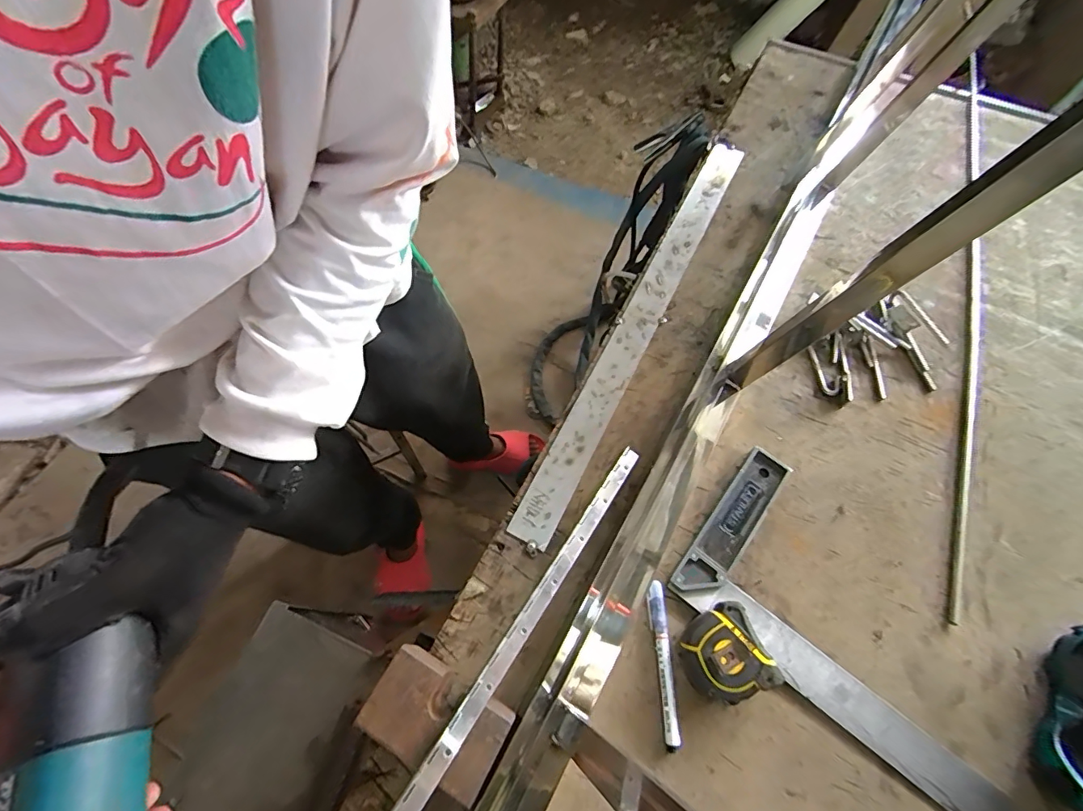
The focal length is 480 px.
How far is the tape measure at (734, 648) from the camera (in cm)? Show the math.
Edge pixels: (700, 613), (748, 699)
Actual span parallel to the image plane ≈ 8.9 cm
Span in pixels = sqrt((748 - 700)^2 + (699 - 613)^2) = 98 px
Distance from the camera = focal length * actual span / span in pixels = 480 * 8.9 / 98 = 43.6 cm
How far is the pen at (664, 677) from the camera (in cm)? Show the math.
Edge pixels: (653, 579), (675, 752)
Actual span parallel to the image plane ≈ 16.1 cm
Span in pixels = sqrt((675 - 653)^2 + (752 - 579)^2) = 174 px
Distance from the camera = focal length * actual span / span in pixels = 480 * 16.1 / 174 = 44.4 cm
